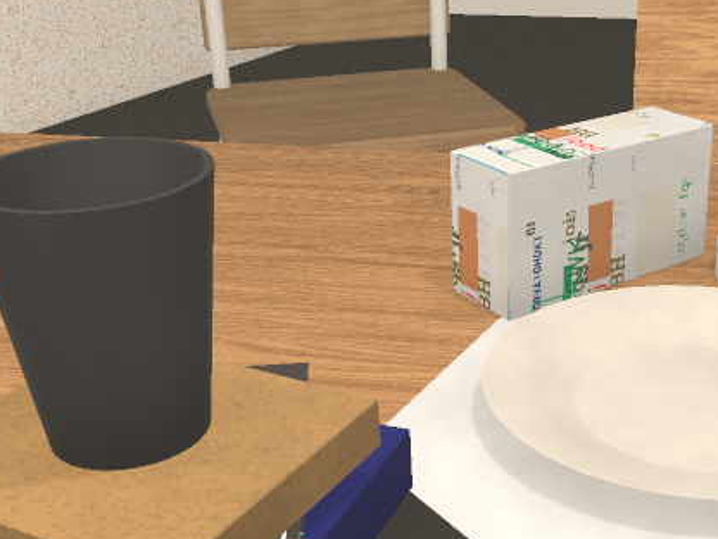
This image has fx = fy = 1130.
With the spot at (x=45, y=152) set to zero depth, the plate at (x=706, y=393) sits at 7.2 in.
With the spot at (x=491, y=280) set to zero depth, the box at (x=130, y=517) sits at -13.7 in.
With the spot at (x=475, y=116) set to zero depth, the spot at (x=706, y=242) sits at -34.9 in.
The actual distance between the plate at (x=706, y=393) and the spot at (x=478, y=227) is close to 7.5 in.
